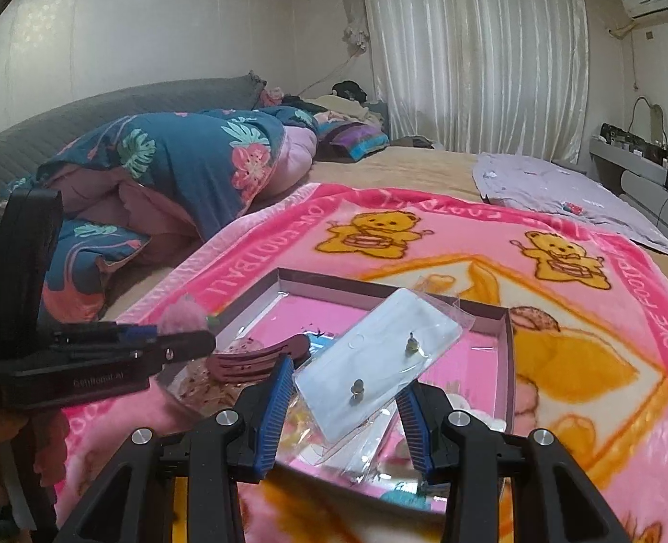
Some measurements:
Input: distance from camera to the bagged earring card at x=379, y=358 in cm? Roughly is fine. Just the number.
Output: 11
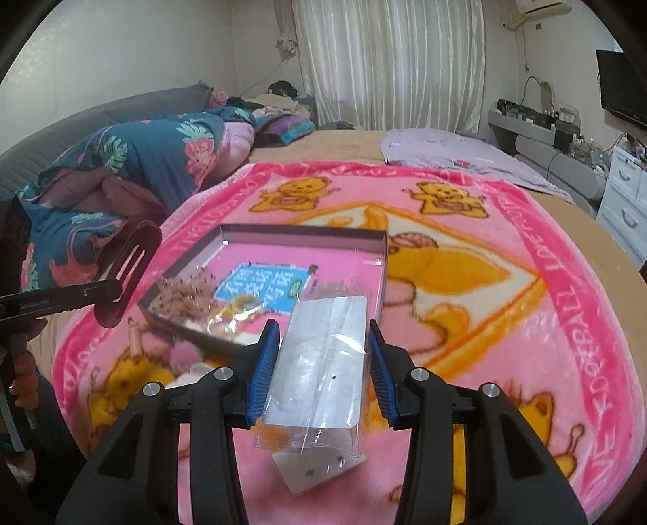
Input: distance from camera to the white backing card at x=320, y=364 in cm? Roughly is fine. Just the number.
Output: 9
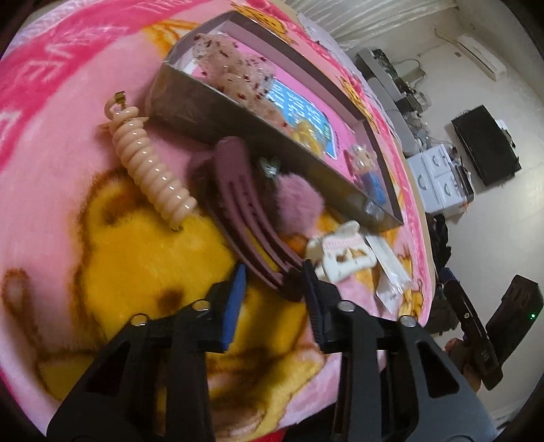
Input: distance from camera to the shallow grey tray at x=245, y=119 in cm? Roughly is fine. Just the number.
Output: 10
